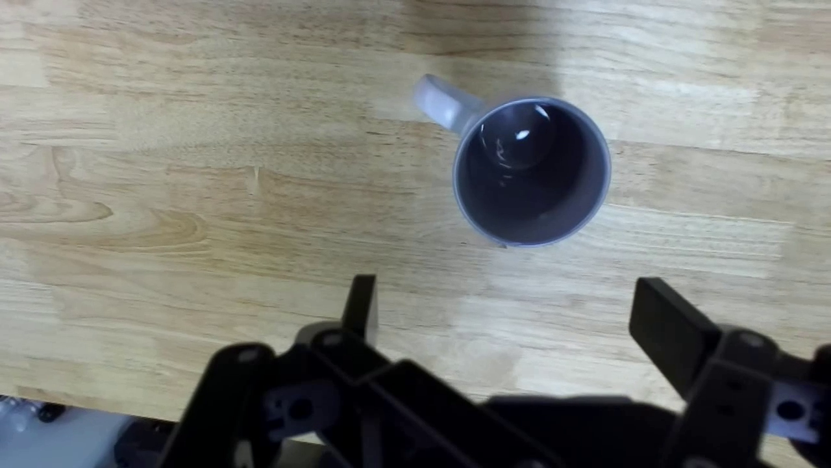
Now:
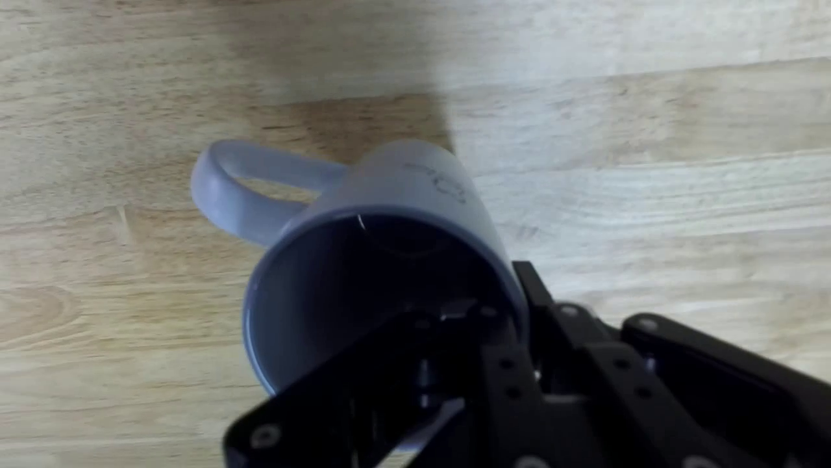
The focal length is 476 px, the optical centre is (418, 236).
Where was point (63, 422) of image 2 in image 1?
[169, 316]
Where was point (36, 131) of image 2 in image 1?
[216, 107]
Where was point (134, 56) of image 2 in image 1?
[294, 70]
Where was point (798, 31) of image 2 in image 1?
[749, 133]
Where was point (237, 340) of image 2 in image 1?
[309, 278]
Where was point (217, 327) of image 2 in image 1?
[298, 266]
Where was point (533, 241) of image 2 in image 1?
[539, 247]
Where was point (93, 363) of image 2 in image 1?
[204, 275]
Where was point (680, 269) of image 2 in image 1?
hidden
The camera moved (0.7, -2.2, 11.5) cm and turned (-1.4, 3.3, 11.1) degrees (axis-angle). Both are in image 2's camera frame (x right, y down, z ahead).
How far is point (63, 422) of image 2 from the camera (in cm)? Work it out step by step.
In image 1: (169, 316)
Lens distortion: small
With the camera's turn undone = (169, 316) rotated by (1.4, -3.3, -11.1) degrees = (154, 357)
Parallax in x = 154 - 63 = 91 px
Pixels from centre = 154 - 418 = -264 px
Depth = (focal length * move right - pixels from centre * move ahead) / parallax = (476 * 0.7 - (-264) * 11.5) / 91 = (333.2 - (-3036)) / 91 = 3369.2 / 91 = 37.0 cm
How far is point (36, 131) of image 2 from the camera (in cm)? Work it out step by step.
In image 1: (216, 107)
Lens distortion: small
With the camera's turn undone = (216, 107) rotated by (1.4, -3.3, -11.1) degrees = (158, 136)
Parallax in x = 158 - 36 = 122 px
Pixels from centre = 158 - 418 = -260 px
Depth = (focal length * move right - pixels from centre * move ahead) / parallax = (476 * 0.7 - (-260) * 11.5) / 122 = (333.2 - (-2990)) / 122 = 3323.2 / 122 = 27.2 cm
